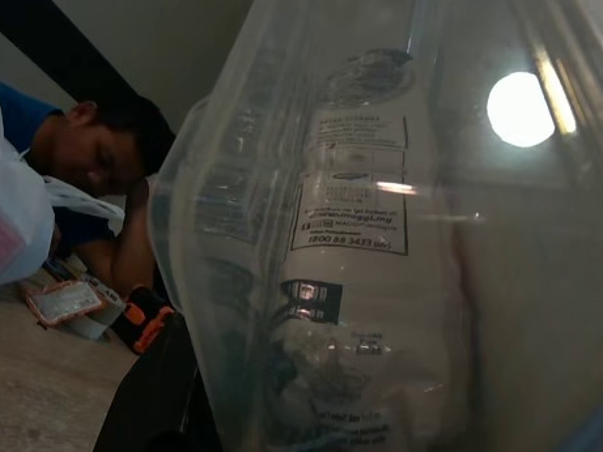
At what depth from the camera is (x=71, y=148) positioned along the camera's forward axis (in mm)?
921

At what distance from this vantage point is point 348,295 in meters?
0.08

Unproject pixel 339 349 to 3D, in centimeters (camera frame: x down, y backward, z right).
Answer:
(1.8, -7.7, 0.5)

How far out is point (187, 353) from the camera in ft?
0.24

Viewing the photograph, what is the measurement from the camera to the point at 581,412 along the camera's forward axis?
73 mm

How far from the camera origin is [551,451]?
0.241 ft

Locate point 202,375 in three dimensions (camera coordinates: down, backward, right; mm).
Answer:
(21, -76, -14)

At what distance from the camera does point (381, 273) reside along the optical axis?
88 millimetres

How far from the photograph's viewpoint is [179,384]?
0.240 feet

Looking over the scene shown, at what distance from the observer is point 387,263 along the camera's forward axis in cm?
9.0

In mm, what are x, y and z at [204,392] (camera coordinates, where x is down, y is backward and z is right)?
(23, -74, -13)

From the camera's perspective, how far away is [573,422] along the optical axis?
7.2 cm
